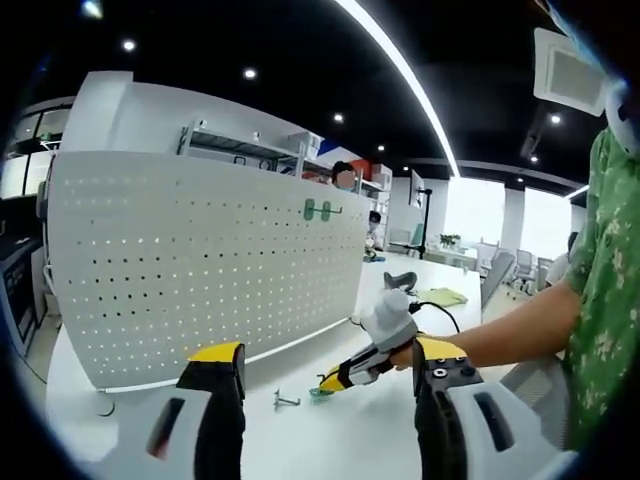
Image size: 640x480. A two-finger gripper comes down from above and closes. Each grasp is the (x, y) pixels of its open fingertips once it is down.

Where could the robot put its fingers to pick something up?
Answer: [[263, 402], [296, 395]]

